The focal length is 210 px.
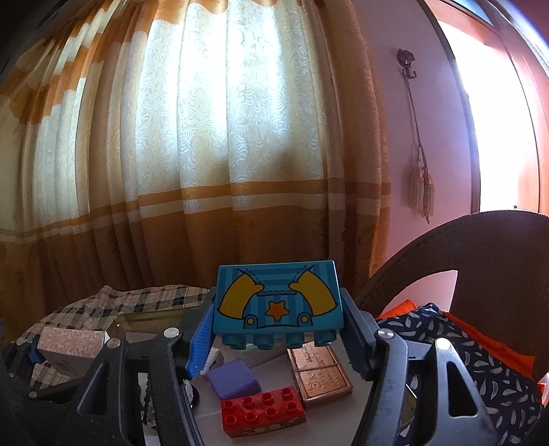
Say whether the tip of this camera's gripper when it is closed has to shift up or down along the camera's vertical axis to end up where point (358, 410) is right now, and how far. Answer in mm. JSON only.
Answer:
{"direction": "down", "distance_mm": 106}

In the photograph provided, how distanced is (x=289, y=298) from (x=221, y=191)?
47.2cm

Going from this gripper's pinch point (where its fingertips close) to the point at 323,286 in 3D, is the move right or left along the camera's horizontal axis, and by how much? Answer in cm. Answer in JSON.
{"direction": "right", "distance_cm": 2.2}

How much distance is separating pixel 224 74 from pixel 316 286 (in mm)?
584

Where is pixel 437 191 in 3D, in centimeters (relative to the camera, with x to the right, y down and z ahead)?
(51.2, -14.5, 51.9)

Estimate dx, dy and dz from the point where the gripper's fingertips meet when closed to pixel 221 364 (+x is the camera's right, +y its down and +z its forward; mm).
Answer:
(-62, 102, 65)

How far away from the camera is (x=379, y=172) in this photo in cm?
38.8

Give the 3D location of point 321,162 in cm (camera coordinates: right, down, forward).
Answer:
(9.6, -16.2, 43.4)

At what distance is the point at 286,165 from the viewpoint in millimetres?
532

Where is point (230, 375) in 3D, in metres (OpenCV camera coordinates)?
(-0.042, 0.127, 0.160)

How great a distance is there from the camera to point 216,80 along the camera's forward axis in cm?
43.3

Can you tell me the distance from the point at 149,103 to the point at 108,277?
604 mm

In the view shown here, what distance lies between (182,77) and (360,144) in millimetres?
505

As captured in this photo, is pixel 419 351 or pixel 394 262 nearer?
pixel 419 351

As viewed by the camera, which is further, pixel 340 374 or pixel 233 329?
pixel 340 374

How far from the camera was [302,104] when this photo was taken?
40.8 cm

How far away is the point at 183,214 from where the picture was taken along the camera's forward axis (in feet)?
1.81

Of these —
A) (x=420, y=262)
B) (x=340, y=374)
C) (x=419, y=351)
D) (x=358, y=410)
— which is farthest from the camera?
(x=420, y=262)

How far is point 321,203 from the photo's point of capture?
0.46 m

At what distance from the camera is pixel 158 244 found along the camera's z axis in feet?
1.78

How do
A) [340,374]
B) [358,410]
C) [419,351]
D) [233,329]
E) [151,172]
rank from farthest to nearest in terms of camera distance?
1. [151,172]
2. [340,374]
3. [358,410]
4. [233,329]
5. [419,351]

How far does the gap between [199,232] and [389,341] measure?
511 millimetres

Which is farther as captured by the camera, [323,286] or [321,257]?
[321,257]

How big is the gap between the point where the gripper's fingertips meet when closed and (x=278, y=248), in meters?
0.41

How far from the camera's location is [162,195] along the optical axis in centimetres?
52.6

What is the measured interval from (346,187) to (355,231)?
0.10 metres

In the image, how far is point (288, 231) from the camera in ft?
1.75
